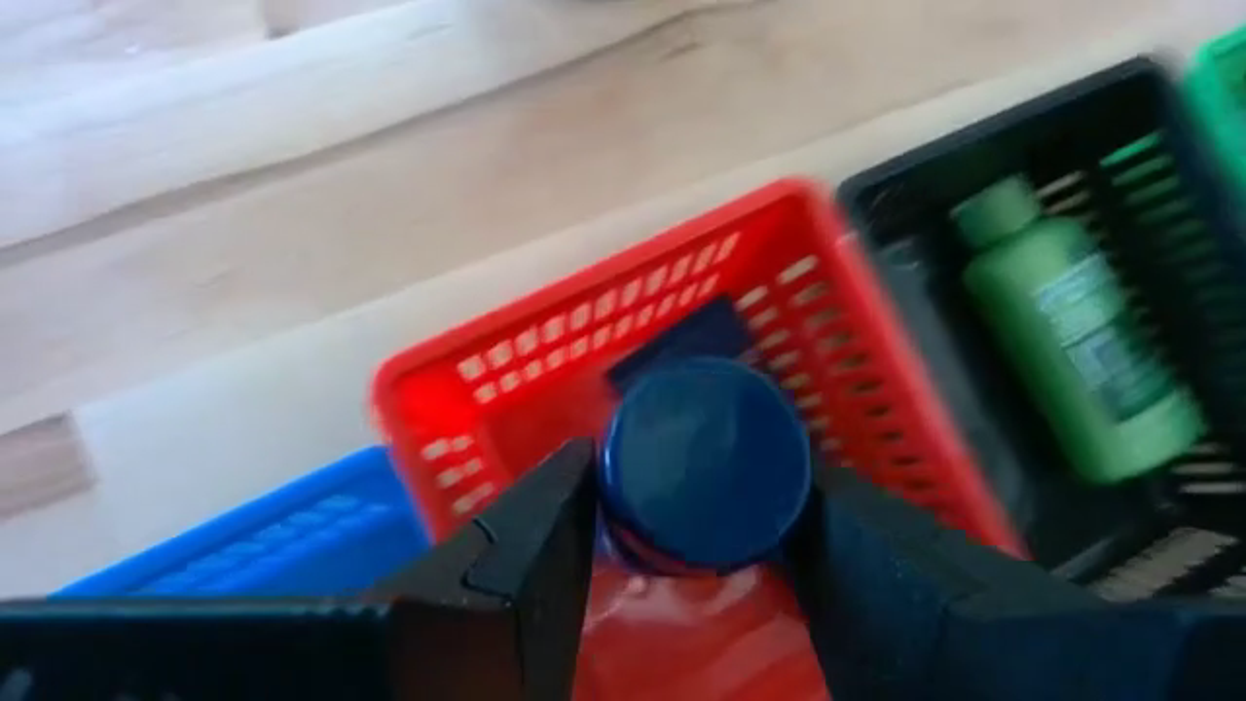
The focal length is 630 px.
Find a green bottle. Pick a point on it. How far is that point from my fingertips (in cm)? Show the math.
Where the fingertips would meet: pixel (686, 466), depth ≈ 11.0 cm
Green bottle: pixel (1114, 402), depth ≈ 19.6 cm
Forward = object depth - fingertip depth = 19.6 - 11.0 = 8.6 cm
Right of the fingertips ≈ 14.3 cm
Down from the fingertips ≈ -0.5 cm
Distance = sqrt(forward^2 + right^2 + down^2) = sqrt(8.6^2 + 14.3^2 + (-0.5)^2) = 16.7 cm
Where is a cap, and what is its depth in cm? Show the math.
Location: (707, 476)
Edges: (614, 414), (800, 508)
Size in the image = sqrt((800 - 614)^2 + (508 - 414)^2) = 208 px
Real size ≈ 2.7 cm
Depth = focal length * real size / size in the image = 630 * 2.7 / 208 = 8.2 cm
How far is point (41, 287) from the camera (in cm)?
18.1
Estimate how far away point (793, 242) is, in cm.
17.5
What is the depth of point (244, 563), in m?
0.17
